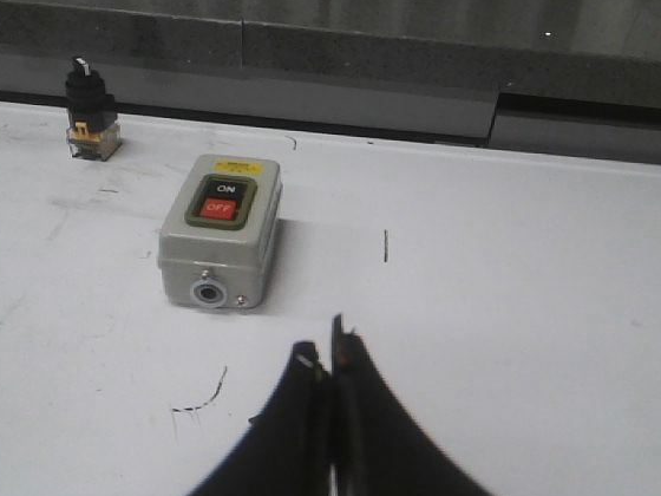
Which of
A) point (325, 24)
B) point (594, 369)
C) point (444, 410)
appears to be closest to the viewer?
point (444, 410)

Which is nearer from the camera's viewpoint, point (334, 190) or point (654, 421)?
point (654, 421)

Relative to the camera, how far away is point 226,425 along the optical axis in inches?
10.87

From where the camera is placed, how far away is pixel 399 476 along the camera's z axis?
2.74 inches

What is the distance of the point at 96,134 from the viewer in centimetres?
44.6

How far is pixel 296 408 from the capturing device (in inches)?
3.34

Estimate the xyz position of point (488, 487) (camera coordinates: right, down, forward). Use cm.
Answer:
(6.9, 10.5, 26.3)

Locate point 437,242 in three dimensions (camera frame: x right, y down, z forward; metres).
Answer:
(0.075, -0.004, 0.408)

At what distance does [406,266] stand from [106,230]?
201 mm

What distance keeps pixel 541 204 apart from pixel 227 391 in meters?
0.291

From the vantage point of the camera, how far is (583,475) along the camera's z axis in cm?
27.2

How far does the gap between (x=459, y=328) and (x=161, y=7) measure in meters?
0.362

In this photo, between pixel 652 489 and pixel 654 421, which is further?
pixel 654 421

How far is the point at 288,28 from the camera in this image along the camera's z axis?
47.1 centimetres

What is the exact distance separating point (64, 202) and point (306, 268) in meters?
0.183

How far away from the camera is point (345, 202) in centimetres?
44.1

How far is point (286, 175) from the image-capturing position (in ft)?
1.529

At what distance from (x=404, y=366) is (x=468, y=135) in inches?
11.29

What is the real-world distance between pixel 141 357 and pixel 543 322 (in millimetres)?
229

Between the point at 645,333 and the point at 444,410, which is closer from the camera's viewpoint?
the point at 444,410

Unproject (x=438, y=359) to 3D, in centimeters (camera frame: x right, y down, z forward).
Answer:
(5.9, 6.0, 32.0)

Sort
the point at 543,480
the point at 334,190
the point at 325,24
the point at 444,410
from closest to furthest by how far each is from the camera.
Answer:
the point at 543,480 → the point at 444,410 → the point at 334,190 → the point at 325,24

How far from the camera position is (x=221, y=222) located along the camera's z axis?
31.3 centimetres
